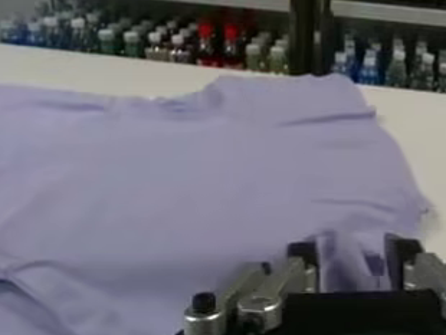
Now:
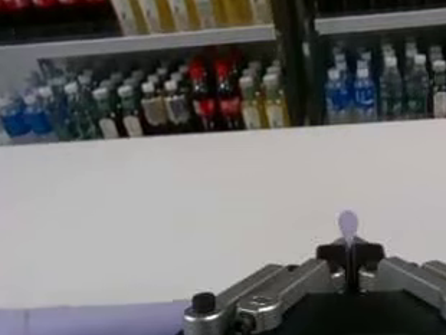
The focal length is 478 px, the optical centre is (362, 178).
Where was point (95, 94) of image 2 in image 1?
[101, 34]
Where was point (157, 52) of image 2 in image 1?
[170, 4]
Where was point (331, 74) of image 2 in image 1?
[338, 56]
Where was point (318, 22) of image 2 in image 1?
[334, 2]
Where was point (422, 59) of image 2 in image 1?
[430, 59]
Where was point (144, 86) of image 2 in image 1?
[151, 36]
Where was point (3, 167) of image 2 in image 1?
out of view
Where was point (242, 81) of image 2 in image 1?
[249, 48]
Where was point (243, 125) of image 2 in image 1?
hidden
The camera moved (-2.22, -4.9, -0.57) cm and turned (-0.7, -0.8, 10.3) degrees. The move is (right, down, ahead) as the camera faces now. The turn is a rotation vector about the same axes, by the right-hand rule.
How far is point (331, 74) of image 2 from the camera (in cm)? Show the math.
Same point in image 1: (338, 56)
Lens distortion: small
With the camera's turn undone = (338, 56) rotated by (0.7, 0.8, -10.3) degrees = (323, 56)
Parallax in y = 56 - 74 = -18 px
Pixels from centre = 56 - 178 = -122 px
Depth = (focal length * move down - pixels from centre * move ahead) / parallax = (478 * (-4.9) - (-122) * (-0.57)) / (-18) = (-2342.2 - 69.54) / (-18) = -2411.74 / (-18) = 134.0 cm
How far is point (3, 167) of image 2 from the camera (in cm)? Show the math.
Same point in image 1: out of view, so can't triangulate
Estimated depth ~ 52.4 cm
